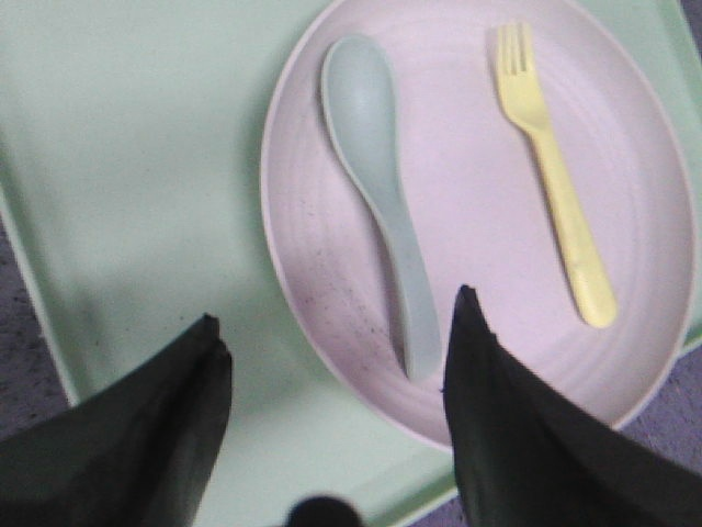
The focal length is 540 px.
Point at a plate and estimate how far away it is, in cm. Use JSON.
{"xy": [478, 211], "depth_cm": 25.1}
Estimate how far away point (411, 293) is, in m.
0.212
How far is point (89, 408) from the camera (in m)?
0.077
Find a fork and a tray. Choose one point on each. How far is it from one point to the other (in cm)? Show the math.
Fork: at (522, 101), depth ≈ 26.7 cm
Tray: at (133, 107), depth ≈ 20.1 cm
Gap across the image ≈ 16.7 cm
Depth gap = 26.7 − 20.1 = 6.6 cm
Straight-line distance = √(gap across the image² + depth gap²) = √(16.7² + 6.6²) = 18.0 cm
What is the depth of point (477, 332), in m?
0.107
